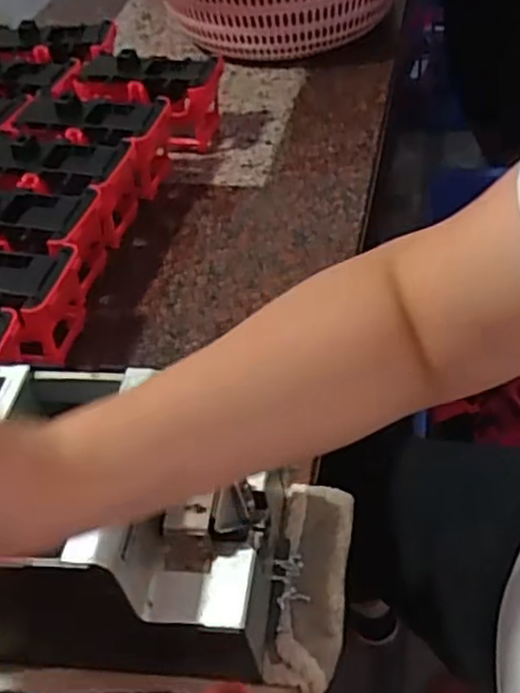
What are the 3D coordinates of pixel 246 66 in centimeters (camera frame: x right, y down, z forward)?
(-1.7, -37.4, 97.1)

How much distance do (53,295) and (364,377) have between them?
317mm

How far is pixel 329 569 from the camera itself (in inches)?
18.48

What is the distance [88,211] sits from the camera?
0.645 metres

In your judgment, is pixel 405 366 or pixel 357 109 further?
pixel 357 109

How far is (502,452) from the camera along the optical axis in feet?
1.939

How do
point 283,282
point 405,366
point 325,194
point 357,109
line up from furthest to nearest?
point 357,109, point 325,194, point 283,282, point 405,366

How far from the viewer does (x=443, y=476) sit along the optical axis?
0.601 metres

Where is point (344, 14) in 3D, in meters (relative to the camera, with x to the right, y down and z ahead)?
(0.107, -0.415, 0.902)

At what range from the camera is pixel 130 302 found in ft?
2.308

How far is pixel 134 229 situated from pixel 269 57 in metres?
0.332

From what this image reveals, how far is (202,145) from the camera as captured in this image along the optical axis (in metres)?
0.849

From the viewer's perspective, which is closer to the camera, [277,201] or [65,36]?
[277,201]

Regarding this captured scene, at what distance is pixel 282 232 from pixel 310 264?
0.051 metres

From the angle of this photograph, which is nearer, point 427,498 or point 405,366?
point 405,366

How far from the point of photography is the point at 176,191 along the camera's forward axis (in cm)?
80.4

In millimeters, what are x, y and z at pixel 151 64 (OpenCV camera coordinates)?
(-118, -308, 801)

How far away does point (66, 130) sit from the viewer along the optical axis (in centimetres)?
74.4

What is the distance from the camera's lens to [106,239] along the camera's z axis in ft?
2.389

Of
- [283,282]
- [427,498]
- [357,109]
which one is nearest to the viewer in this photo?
[427,498]

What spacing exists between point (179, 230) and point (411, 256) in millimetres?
444

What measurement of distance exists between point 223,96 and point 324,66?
0.452 feet

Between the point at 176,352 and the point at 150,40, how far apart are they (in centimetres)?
64.8
